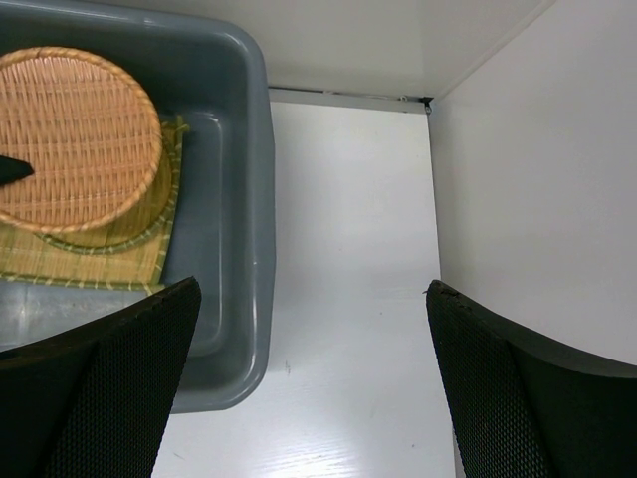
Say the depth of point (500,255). about 49.6cm
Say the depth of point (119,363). about 9.2cm
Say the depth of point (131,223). about 45.0cm
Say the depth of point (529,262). about 44.9cm
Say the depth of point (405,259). about 57.0cm
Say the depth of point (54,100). about 37.0cm
